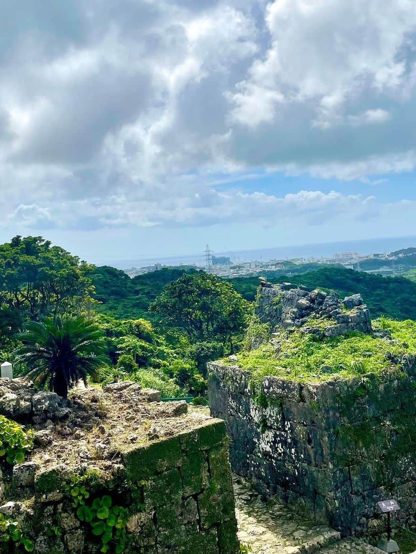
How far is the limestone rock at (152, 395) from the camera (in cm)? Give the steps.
Opposite edges: (140, 394), (161, 394)
Physical size ≈ 38.0 cm
Apparent size = 161 − 140 = 21 px
Focal length ≈ 540 px
Distance = focal length × physical size / apparent size = 540 × 38.0 / 21 = 977.1 cm
